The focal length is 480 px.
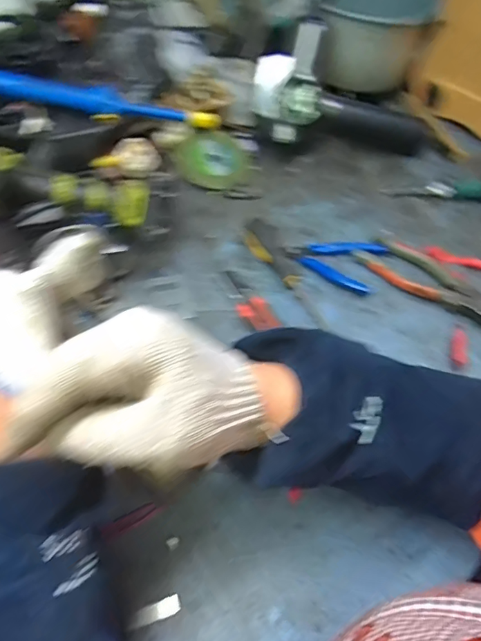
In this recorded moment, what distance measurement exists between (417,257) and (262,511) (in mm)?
345

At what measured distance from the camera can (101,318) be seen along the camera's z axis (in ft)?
1.757

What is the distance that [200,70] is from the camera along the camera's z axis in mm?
718

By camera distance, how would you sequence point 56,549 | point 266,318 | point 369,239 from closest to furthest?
1. point 56,549
2. point 266,318
3. point 369,239

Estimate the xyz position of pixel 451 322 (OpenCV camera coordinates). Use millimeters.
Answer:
(228, 2, 517)

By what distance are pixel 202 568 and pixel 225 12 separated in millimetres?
816

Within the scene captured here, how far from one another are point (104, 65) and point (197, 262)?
32.6 cm

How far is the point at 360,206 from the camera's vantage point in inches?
25.57

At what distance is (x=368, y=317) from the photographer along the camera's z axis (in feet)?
1.735

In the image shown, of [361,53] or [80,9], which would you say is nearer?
[80,9]

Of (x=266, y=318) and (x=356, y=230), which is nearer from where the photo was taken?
(x=266, y=318)

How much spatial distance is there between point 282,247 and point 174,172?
0.203m

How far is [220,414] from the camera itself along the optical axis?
254mm

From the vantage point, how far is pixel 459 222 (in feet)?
2.041

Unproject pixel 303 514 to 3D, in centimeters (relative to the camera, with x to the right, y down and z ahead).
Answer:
(5.2, 16.2, 40.0)

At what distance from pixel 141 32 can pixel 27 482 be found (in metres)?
0.656

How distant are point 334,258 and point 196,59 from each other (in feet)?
1.319

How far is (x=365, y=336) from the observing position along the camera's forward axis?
1.677 ft

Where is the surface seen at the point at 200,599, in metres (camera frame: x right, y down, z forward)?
(-0.031, 0.217, 0.372)

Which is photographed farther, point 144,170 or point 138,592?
point 144,170

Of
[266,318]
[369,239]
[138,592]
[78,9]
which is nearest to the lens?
[138,592]

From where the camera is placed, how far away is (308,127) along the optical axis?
70.1 centimetres

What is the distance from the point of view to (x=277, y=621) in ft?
1.191
